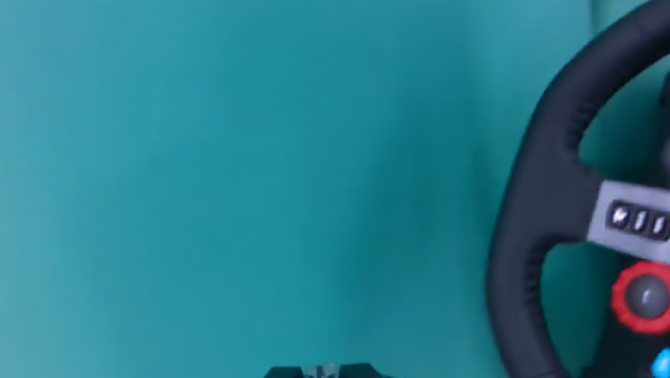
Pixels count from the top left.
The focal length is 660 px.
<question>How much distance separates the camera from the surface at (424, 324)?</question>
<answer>~0.476m</answer>
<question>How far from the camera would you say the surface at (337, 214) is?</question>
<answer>~0.473m</answer>
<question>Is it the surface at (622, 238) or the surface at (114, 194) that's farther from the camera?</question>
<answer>the surface at (114, 194)</answer>
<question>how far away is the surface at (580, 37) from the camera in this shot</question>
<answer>~0.480m</answer>
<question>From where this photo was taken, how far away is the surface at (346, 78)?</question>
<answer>~0.474m</answer>
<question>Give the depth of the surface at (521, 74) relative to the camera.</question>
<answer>~0.479m</answer>
